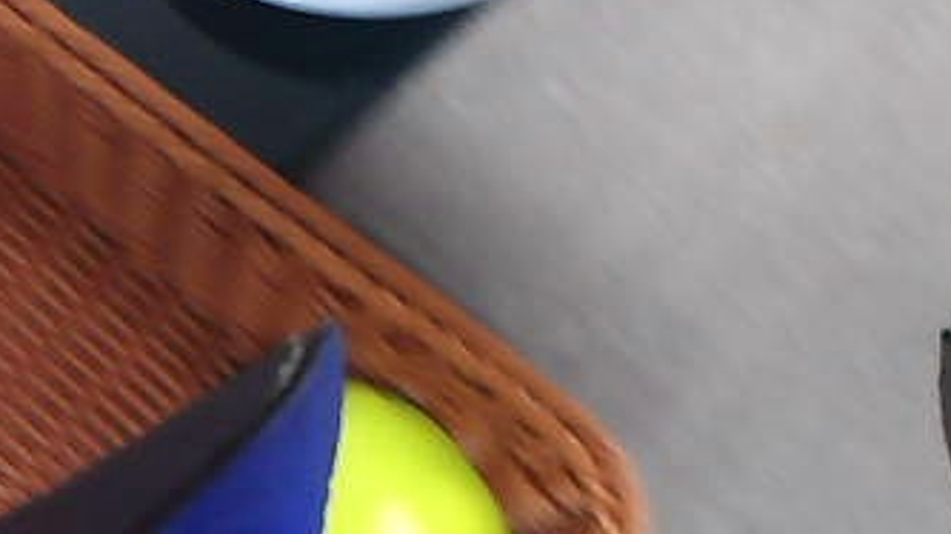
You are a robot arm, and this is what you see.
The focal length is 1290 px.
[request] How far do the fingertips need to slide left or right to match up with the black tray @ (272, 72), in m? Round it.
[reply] left 0.12
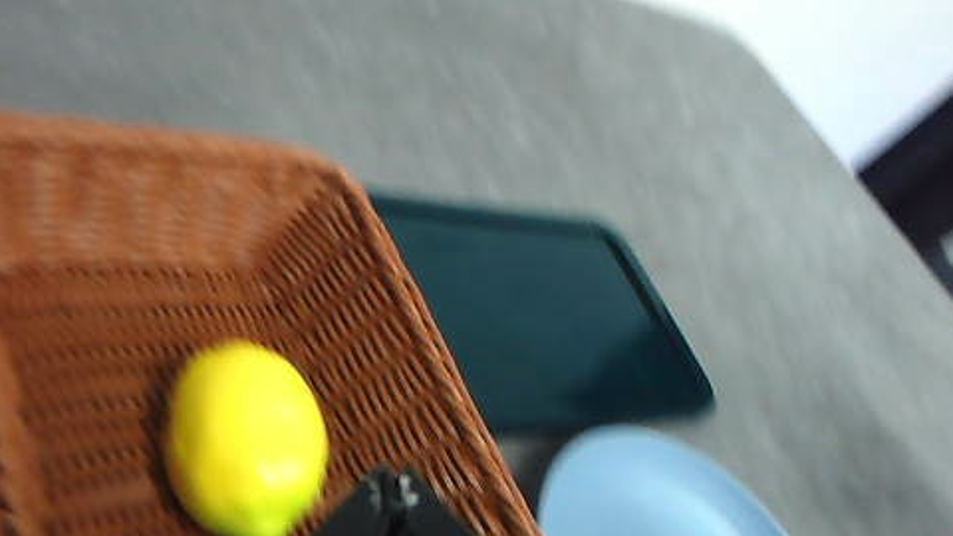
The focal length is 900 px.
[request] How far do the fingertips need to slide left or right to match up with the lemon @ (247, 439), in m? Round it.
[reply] left 0.05
